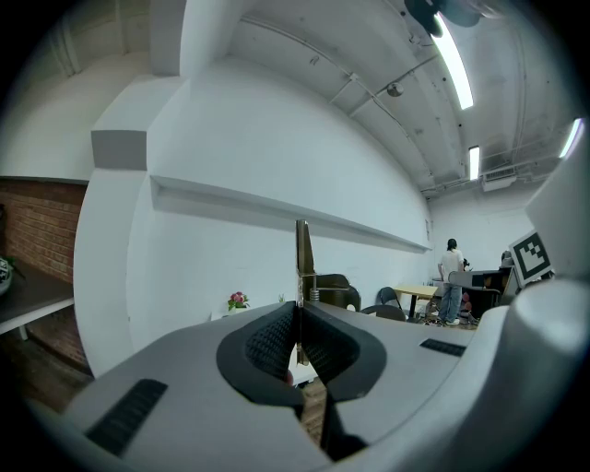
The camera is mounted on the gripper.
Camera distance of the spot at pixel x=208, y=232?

79 centimeters

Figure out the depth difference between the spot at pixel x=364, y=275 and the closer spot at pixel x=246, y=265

61 centimeters

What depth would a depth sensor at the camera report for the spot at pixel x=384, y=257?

179 centimeters

